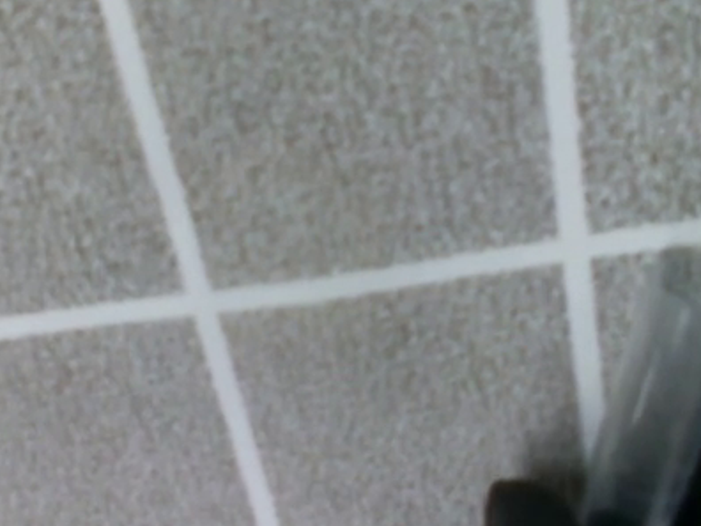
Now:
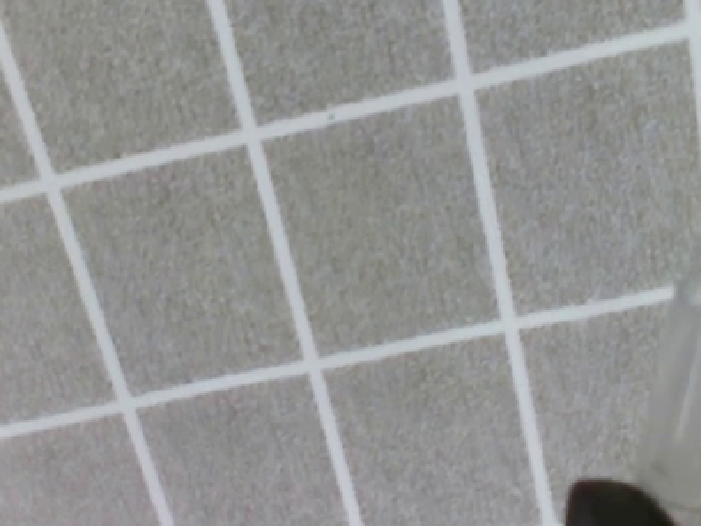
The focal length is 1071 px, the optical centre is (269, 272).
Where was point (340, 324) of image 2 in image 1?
[251, 233]
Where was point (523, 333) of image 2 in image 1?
[600, 269]
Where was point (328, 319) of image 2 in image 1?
[228, 221]
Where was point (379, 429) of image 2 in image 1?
[322, 420]
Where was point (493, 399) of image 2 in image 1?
[531, 384]
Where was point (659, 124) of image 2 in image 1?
out of view
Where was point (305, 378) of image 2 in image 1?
[188, 324]
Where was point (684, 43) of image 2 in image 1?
out of view
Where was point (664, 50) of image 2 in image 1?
out of view
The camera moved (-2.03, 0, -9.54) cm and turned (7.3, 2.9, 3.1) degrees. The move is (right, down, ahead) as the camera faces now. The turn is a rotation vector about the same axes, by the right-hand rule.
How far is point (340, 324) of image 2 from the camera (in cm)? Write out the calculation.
In image 1: (251, 233)
Lens distortion: small
With the camera's turn undone = (251, 233) rotated by (-7.3, -2.9, -3.1) degrees = (198, 372)
Disparity in x = 198 - 340 = -142 px
Pixels from centre = 198 - 269 = -71 px
Depth = (focal length * move right - pixels from centre * move ahead) / disparity = (1071 * (-2.03) - (-71) * (-9.54)) / (-142) = (-2174.13 - 677.34) / (-142) = -2851.47 / (-142) = 20.1 cm
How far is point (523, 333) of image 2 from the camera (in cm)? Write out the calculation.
In image 1: (600, 269)
Lens distortion: small
With the camera's turn undone = (600, 269) rotated by (-7.3, -2.9, -3.1) degrees = (546, 389)
Disparity in y = 389 - 333 = 56 px
Pixels from centre = 389 - 272 = 117 px
Depth = (focal length * move down - pixels from centre * move ahead) / disparity = (1071 * 0 - 117 * (-9.54)) / 56 = (0 - (-1116.18)) / 56 = 1116.18 / 56 = 19.9 cm
